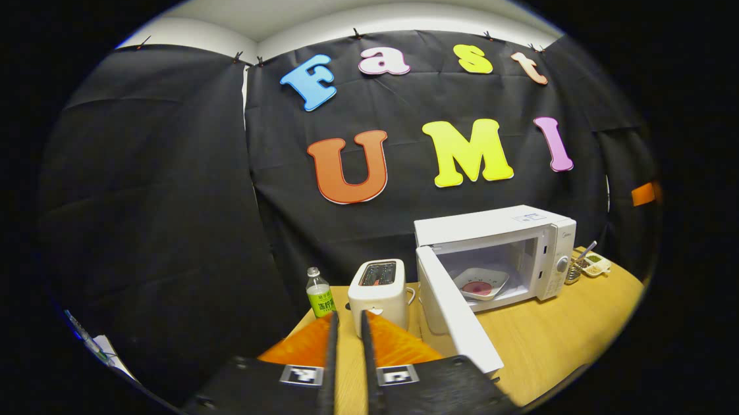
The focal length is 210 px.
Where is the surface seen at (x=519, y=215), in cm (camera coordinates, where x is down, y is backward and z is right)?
(1.7, -47.7, 41.7)

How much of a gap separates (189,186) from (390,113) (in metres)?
0.781

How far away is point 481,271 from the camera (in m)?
0.531

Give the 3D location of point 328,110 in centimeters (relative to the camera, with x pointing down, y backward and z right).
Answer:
(-44.8, -75.2, -15.7)

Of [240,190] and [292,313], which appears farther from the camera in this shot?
[292,313]

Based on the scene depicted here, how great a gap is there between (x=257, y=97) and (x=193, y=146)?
0.411m

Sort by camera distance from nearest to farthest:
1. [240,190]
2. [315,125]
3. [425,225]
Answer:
[425,225], [240,190], [315,125]

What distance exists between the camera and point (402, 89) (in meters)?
0.725

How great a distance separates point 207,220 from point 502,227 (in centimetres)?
84.9

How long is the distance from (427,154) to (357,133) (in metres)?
0.273

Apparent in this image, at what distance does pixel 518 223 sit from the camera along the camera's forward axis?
41.3 cm

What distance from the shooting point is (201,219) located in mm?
531

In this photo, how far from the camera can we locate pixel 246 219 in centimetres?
67.1

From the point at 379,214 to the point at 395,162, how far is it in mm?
227

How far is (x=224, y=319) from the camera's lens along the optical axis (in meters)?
0.515

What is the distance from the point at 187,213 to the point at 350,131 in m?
0.672

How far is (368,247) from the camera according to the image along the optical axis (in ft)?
2.480

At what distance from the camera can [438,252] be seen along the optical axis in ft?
1.285

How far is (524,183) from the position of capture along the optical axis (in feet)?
2.273

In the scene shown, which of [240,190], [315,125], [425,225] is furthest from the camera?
[315,125]

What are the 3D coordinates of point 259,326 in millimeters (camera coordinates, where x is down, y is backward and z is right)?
(531, -620, -431)

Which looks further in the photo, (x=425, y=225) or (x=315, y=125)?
(x=315, y=125)
